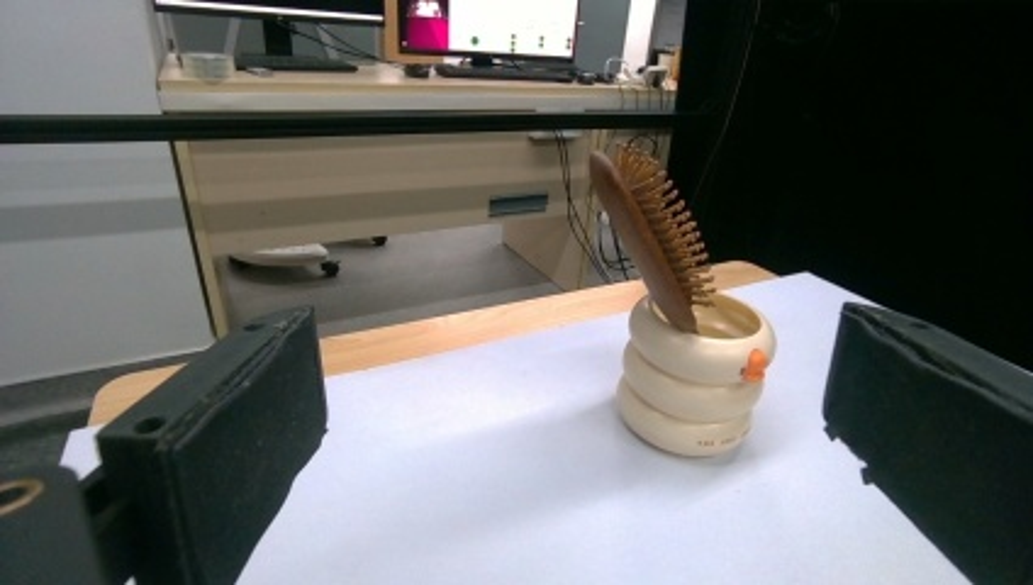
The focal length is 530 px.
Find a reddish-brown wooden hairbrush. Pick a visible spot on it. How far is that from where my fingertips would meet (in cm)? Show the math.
Where the fingertips would meet: pixel (562, 327), depth ≈ 11.4 cm
Reddish-brown wooden hairbrush: pixel (651, 218), depth ≈ 31.5 cm
Ahead = object depth − fingertip depth = 31.5 − 11.4 = 20.1 cm
Right of the fingertips ≈ 7.0 cm
Down from the fingertips ≈ -5.2 cm
Total distance = √(ahead² + right² + down²) = √(20.1² + 7.0² + (-5.2)²) = 21.9 cm
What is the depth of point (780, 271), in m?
1.64
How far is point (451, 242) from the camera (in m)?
2.33
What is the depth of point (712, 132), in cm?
146.8
